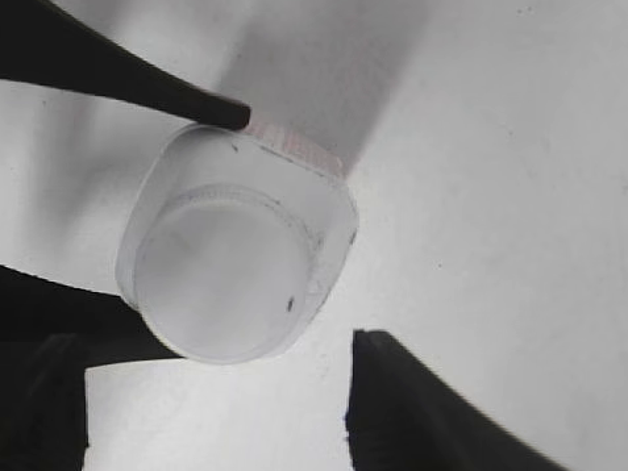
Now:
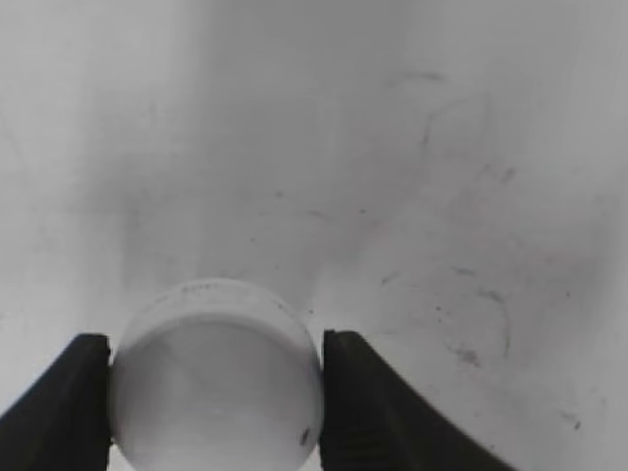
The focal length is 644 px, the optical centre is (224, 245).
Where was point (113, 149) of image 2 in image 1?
out of view
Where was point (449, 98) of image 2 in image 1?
out of view
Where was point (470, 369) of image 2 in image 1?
out of view
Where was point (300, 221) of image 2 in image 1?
out of view
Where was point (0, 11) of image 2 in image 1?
out of view
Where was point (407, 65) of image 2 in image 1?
out of view
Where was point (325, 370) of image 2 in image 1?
on the gripper
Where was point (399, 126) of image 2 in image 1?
out of view
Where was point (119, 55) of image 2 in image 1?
out of view
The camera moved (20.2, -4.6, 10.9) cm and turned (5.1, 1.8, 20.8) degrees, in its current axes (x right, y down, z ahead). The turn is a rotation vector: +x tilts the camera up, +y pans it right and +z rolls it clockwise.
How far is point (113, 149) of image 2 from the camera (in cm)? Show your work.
Same point in image 1: out of view, so can't triangulate
Estimated depth ≈ 13.1 cm
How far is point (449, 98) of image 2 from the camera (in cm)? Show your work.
Same point in image 1: out of view, so can't triangulate
Estimated depth ≈ 12.7 cm
